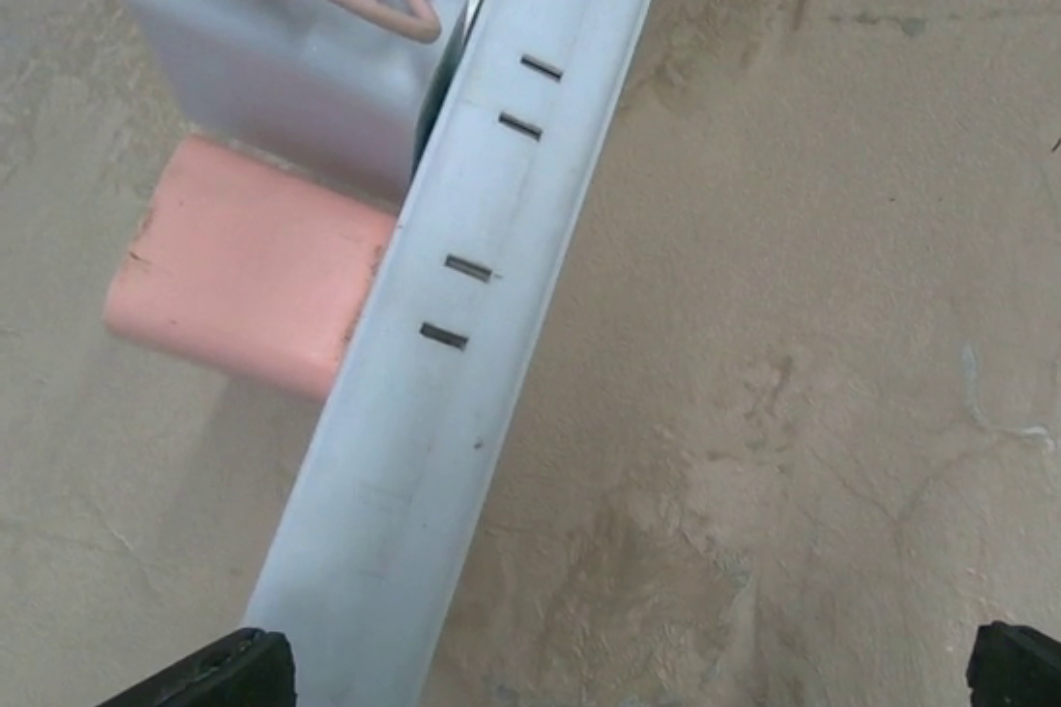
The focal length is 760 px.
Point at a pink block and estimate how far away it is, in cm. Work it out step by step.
Location: (246, 271)
Opposite edges: (209, 365), (285, 173)
Span in the image = √((285 - 209)² + (365 - 173)²) = 206 px
Actual span ≈ 3.9 cm
Depth = focal length · actual span / span in the image = 760 · 3.9 / 206 = 14.4 cm
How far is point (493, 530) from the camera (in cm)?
19.1
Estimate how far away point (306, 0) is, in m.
0.117
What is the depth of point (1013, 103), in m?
0.183
